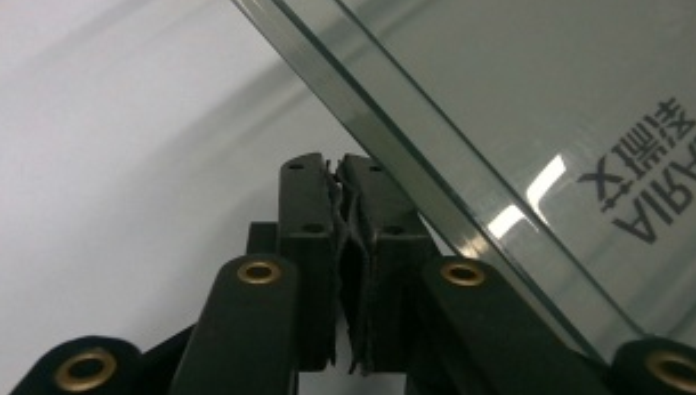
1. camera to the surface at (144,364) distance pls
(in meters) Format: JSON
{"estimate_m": 0.061}
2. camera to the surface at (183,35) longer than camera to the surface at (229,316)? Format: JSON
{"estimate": true}
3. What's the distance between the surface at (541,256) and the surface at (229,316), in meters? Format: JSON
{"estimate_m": 0.068}
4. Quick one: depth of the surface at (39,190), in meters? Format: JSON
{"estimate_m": 0.112}
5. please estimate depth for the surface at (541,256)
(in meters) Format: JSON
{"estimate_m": 0.104}
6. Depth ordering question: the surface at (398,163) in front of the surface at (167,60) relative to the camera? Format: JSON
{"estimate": true}
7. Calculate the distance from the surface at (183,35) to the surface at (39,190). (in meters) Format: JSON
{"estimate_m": 0.057}
